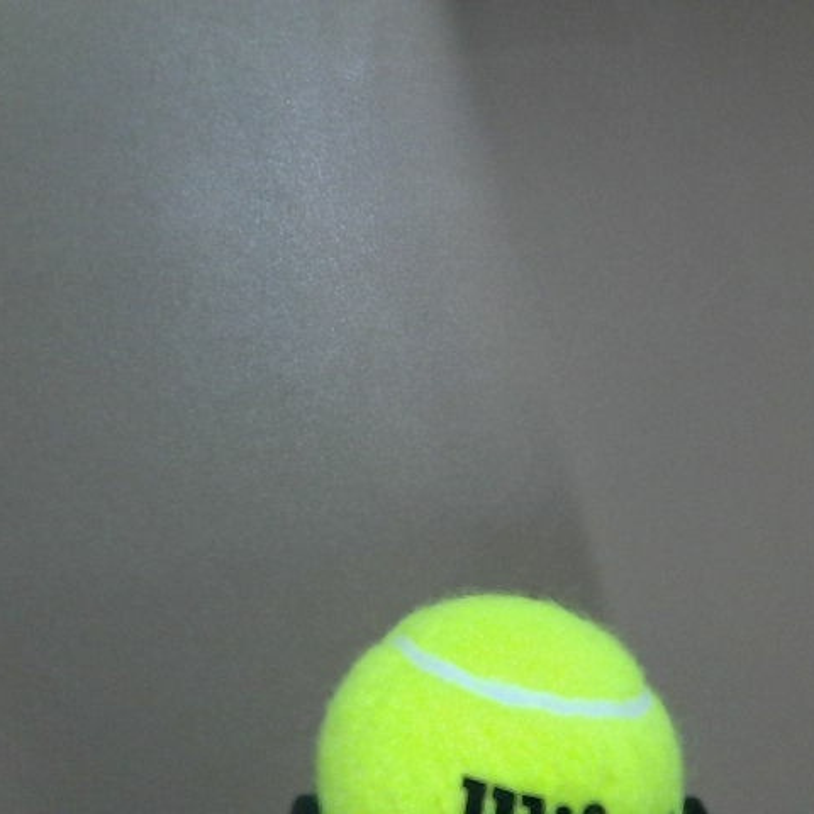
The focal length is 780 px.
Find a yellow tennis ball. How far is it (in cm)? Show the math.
Location: (499, 704)
Opposite edges: (331, 703), (660, 703)
Size in the image = 660 - 331 = 329 px
True size ≈ 5.9 cm
Distance = focal length × true size / size in the image = 780 × 5.9 / 329 = 14.0 cm
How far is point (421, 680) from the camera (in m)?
0.132
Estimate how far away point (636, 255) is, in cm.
22.1
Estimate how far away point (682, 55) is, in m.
0.239
